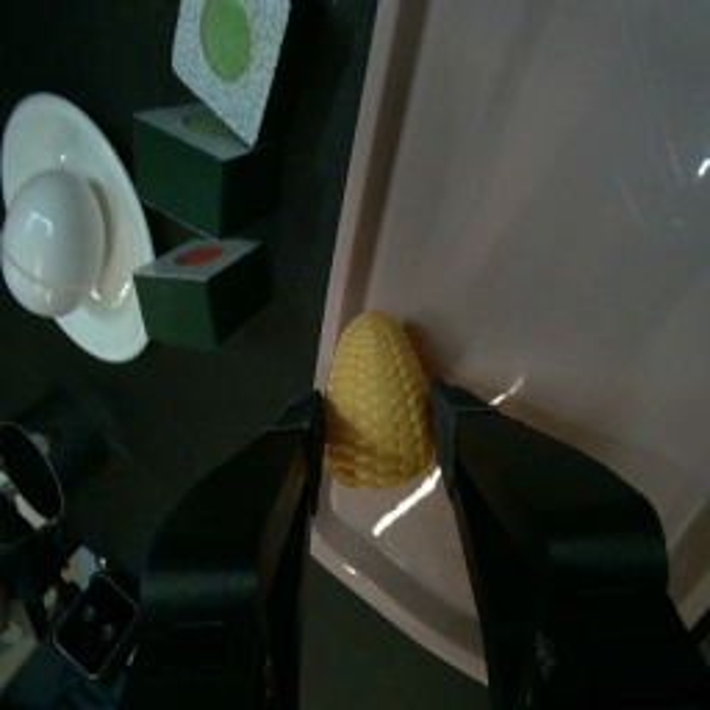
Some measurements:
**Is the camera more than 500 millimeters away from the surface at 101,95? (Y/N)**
N.

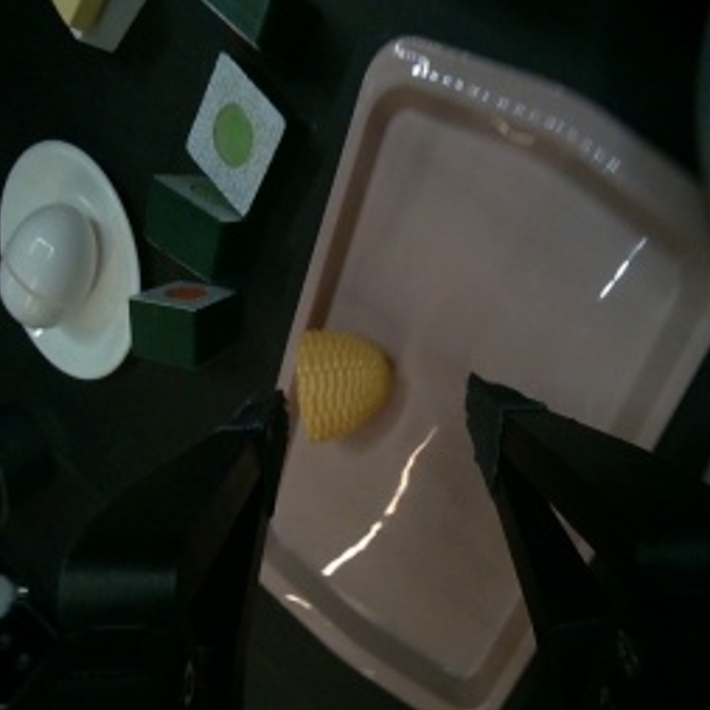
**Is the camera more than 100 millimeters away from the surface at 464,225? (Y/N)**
Y.

